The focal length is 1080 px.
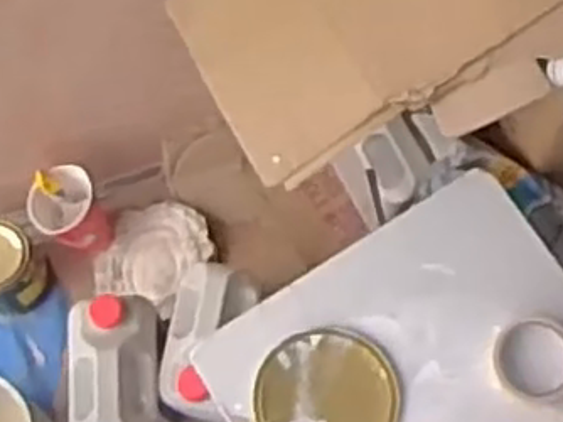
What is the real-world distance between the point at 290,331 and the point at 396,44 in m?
0.337

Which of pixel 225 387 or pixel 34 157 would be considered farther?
pixel 34 157

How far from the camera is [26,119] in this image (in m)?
1.404

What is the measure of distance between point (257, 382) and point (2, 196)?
49.5 centimetres

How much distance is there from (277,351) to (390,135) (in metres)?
0.348

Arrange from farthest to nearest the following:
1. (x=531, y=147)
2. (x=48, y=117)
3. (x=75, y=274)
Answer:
1. (x=75, y=274)
2. (x=48, y=117)
3. (x=531, y=147)

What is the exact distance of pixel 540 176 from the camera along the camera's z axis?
1308mm

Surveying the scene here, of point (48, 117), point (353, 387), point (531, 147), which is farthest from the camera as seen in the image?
point (48, 117)

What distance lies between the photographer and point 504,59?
1122 mm

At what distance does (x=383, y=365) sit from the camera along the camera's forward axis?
117.3 cm

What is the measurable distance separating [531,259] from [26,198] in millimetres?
669

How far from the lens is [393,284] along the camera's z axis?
1.211m

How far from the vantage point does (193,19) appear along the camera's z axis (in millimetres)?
1239

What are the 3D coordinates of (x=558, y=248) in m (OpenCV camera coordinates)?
(0.347, 0.048, 1.335)

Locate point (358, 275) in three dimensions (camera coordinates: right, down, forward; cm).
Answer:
(8.6, 7.2, 120.5)

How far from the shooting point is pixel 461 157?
50.67 inches

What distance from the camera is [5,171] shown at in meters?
1.447

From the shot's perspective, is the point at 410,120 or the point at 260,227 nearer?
the point at 410,120

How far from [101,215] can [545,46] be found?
71.2 centimetres

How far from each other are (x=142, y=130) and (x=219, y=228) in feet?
0.611

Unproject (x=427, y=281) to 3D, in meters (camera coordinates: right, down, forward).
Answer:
(0.166, 0.080, 1.223)

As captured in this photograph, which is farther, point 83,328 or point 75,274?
point 75,274

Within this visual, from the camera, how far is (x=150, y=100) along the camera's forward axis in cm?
149.4
